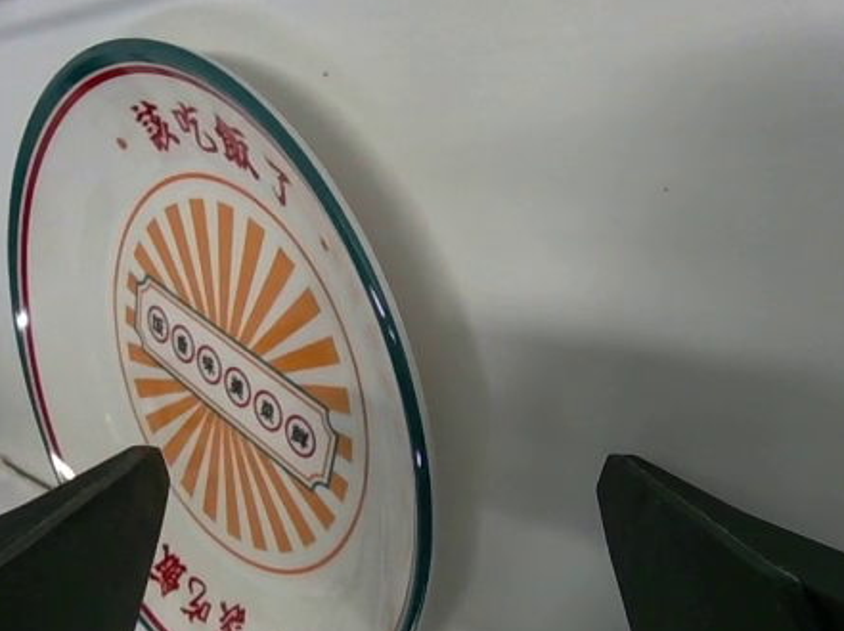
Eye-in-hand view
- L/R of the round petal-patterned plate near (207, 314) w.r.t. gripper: Left.
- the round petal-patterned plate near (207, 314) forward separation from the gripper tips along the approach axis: 77 mm.
